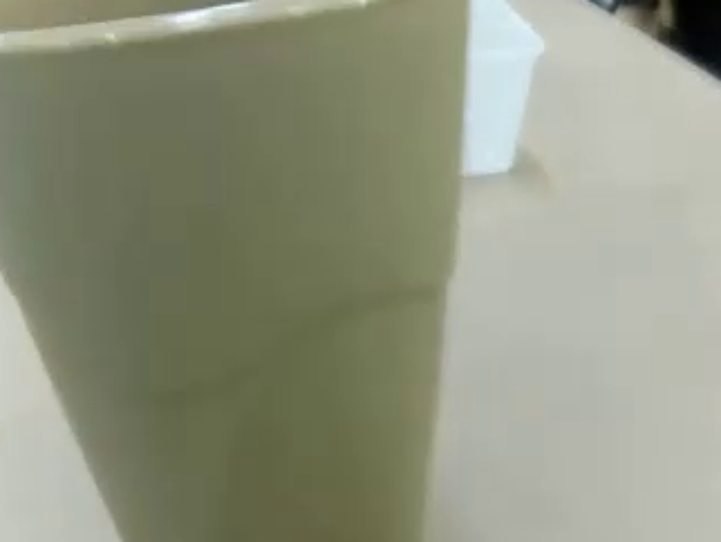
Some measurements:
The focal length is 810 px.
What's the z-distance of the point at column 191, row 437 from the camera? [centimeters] about 11.6 centimeters
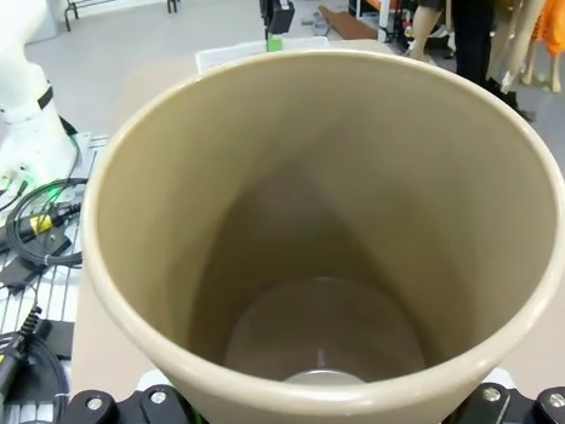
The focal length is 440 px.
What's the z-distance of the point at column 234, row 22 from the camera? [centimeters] about 321.0 centimeters
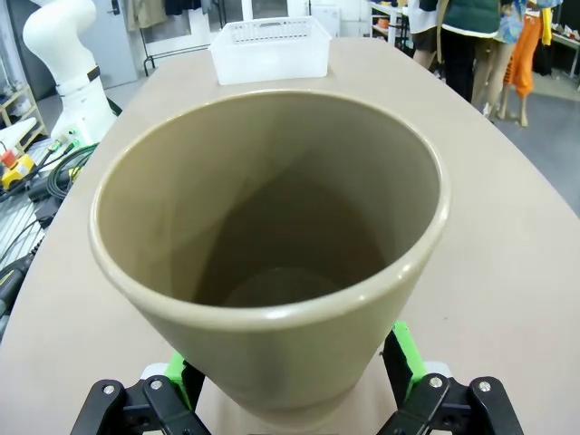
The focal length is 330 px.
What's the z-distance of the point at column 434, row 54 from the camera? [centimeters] about 181.9 centimeters
